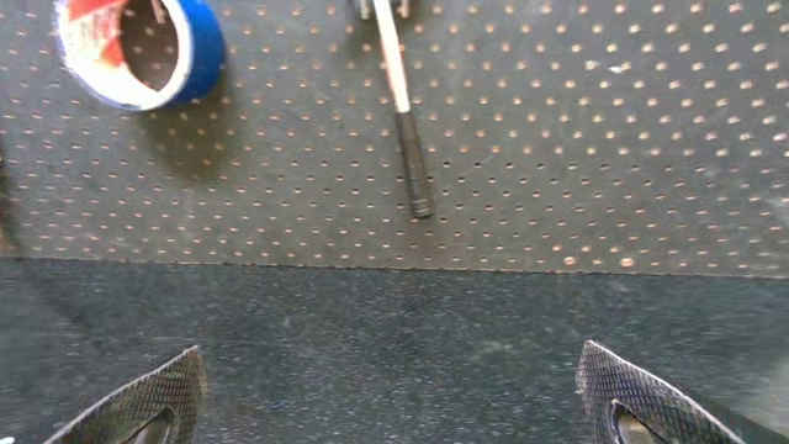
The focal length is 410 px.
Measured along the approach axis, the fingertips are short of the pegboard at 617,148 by 25cm.
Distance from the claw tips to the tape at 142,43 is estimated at 34cm.
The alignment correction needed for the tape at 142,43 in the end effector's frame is 20cm left and 5cm up.
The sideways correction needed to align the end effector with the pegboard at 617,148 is 18cm right.
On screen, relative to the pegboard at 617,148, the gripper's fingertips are lower.
